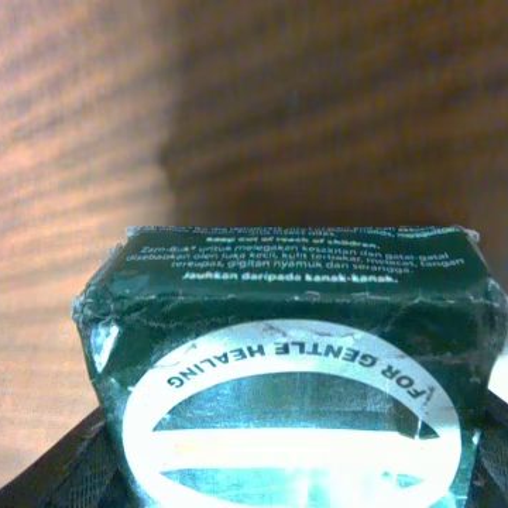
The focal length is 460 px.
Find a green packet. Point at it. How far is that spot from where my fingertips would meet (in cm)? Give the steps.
Where the fingertips would meet: at (280, 420), depth: about 9.5 cm
Green packet: at (292, 346), depth: about 6.2 cm
Forward = object depth - fingertip depth = 6.2 - 9.5 = -3.3 cm
Right of the fingertips: about 0.2 cm
Down from the fingertips: about -2.2 cm
Straight-line distance = sqrt(forward^2 + right^2 + down^2) = sqrt((-3.3)^2 + 0.2^2 + (-2.2)^2) = 4.0 cm
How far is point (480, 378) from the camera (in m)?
0.063
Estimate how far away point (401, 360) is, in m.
0.062
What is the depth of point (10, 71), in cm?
9.3
